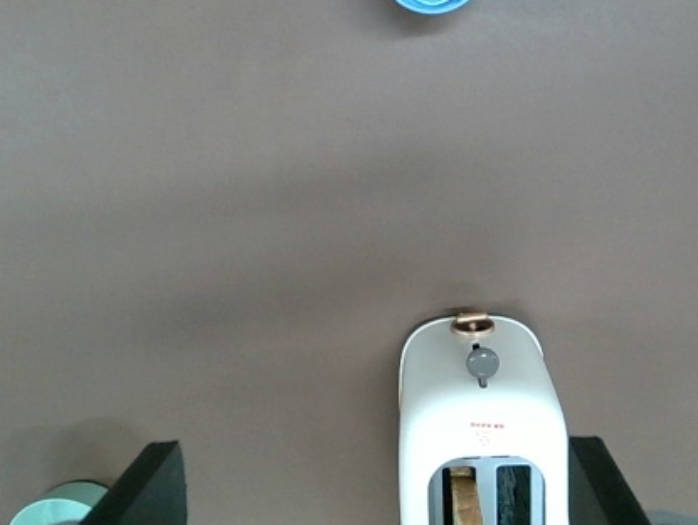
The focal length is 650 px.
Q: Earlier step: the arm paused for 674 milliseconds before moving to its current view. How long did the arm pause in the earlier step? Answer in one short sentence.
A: The arm paused for 674 milliseconds.
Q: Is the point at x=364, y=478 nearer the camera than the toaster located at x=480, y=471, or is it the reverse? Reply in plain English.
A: It looks like the toaster located at x=480, y=471 is nearer.
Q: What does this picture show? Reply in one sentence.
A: A white toaster with something brown in one of its slots sits on a grey-brown surface near two dark gripper fingers, with a pale green round object and a blue one partly in view at the edges.
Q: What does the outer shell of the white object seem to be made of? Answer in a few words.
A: Smooth, hard plastic
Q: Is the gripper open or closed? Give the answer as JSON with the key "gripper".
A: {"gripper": "open"}
